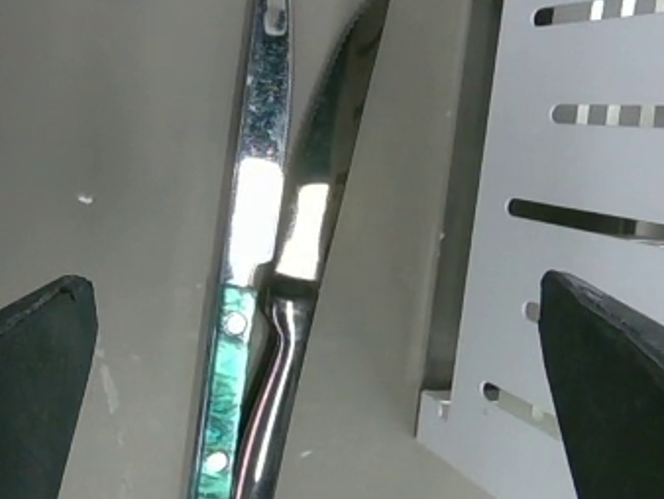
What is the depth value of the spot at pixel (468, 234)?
29.3 cm
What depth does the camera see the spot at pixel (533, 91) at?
24.6 cm
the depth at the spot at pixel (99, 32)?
22.2 cm
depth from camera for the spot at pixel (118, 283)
23.8 cm
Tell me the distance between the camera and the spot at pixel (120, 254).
23.7 cm
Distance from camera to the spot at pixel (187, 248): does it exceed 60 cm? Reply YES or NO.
NO
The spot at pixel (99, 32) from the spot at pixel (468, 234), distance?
15.2 cm
